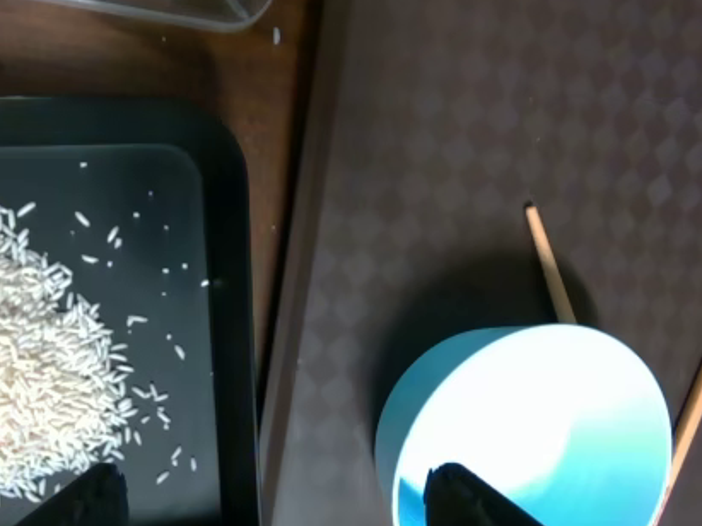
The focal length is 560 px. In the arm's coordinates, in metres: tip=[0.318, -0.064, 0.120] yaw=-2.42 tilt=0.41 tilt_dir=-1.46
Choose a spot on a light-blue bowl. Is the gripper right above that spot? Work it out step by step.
Light-blue bowl: at (530, 403)
Where the gripper would land: (194, 342)
Error right in the picture ≈ 0.150 m
Error up in the picture ≈ -0.032 m
Picture right, in the arm's axes = (cos(yaw), sin(yaw)) = (cos(-2.42), sin(-2.42)) = (-0.751, -0.661)
Picture up, in the arm's axes = (-sin(yaw), cos(yaw)) = (0.661, -0.751)
Move = error right × picture right + error up × picture up = 0.150 × (-0.751, -0.661) + (-0.032) × (0.661, -0.751) = (-0.134, -0.075) m
Target = tip + move = (0.318, -0.064) + (-0.134, -0.075) = (0.184, -0.139) m
Distance to move = √((-0.134)² + (-0.075)²) = 0.154 m
Lined up (within 0.02 m)? 0.154 ≥ 0.02, so no
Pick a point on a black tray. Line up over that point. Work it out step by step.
Black tray: at (154, 147)
Where the gripper would land: (194, 342)
Error right in the picture ≈ -0.014 m
Error up in the picture ≈ 0.074 m
Picture right, in the arm's axes = (cos(yaw), sin(yaw)) = (cos(-2.42), sin(-2.42)) = (-0.751, -0.661)
Picture up, in the arm's axes = (-sin(yaw), cos(yaw)) = (0.661, -0.751)
Move = error right × picture right + error up × picture up = -0.014 × (-0.751, -0.661) + 0.074 × (0.661, -0.751) = (0.059, -0.046) m
Target = tip + move = (0.318, -0.064) + (0.059, -0.046) = (0.377, -0.110) m
Distance to move = √(0.059² + (-0.046)²) = 0.075 m
Lined up to begin with (within 0.02 m)? 0.075 ≥ 0.02, so no
